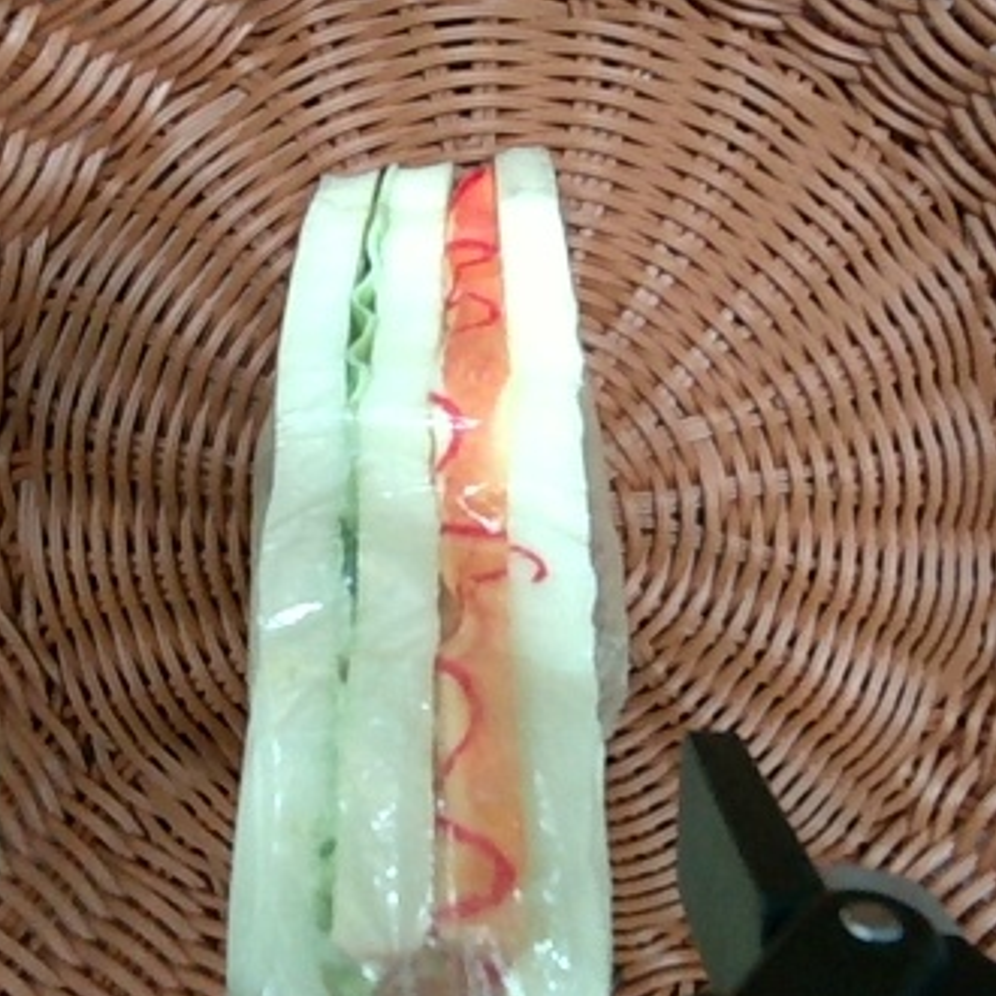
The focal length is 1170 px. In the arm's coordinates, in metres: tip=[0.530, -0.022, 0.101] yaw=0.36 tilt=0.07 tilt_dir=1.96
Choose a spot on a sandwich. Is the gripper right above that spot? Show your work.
Sandwich: pixel (430, 632)
Going straight down, the gripper lands at: (344, 749)
Gap right in the picture: about 0.012 m
Gap up in the picture: about 0.017 m
Picture right, in the arm's axes = (cos(yaw), sin(yaw)) = (cos(0.36), sin(0.36)) = (0.936, 0.352)
Picture up, in the arm's axes = (-sin(yaw), cos(yaw)) = (-0.352, 0.936)
Move = gap right * picture right + gap up * picture up = 0.012 * (0.936, 0.352) + 0.017 * (-0.352, 0.936) = (0.005, 0.020) m
New position = tip + move = (0.530, -0.022) + (0.005, 0.020) = (0.535, -0.002) m
Length of the move = sqrt(0.005^2 + 0.020^2) = 0.021 m
Lined up (within 0.02 m)? 0.021 >= 0.02, so no
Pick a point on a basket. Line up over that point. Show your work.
Basket: pixel (967, 149)
Going straight down, the gripper lands at: (344, 749)
Gap right in the picture: about 0.119 m
Gap up in the picture: about 0.089 m
Picture right, in the arm's axes = (cos(yaw), sin(yaw)) = (cos(0.36), sin(0.36)) = (0.936, 0.352)
Picture up, in the arm's axes = (-sin(yaw), cos(yaw)) = (-0.352, 0.936)
Move = gap right * picture right + gap up * picture up = 0.119 * (0.936, 0.352) + 0.089 * (-0.352, 0.936) = (0.080, 0.125) m
New position = tip + move = (0.530, -0.022) + (0.080, 0.125) = (0.610, 0.103) m
Length of the move = sqrt(0.080^2 + 0.125^2) = 0.148 m
Lined up already (within 0.02 m)? 0.148 >= 0.02, so no
